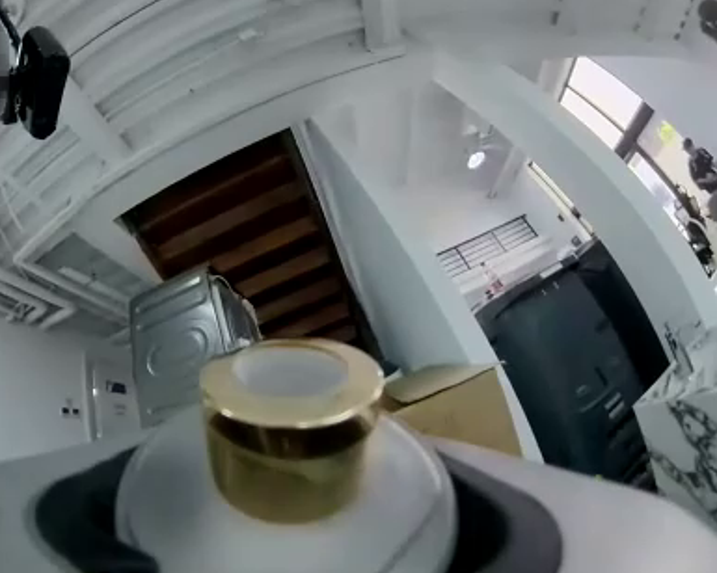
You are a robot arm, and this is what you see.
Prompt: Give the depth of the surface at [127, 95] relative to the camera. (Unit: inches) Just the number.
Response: 40.3

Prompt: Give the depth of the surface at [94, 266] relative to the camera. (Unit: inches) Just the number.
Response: 66.4

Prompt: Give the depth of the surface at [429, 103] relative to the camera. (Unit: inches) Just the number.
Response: 211.3

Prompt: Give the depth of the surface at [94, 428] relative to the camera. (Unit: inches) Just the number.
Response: 64.4

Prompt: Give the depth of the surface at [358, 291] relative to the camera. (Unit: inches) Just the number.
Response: 106.6

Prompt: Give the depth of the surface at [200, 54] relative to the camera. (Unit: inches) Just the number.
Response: 43.1

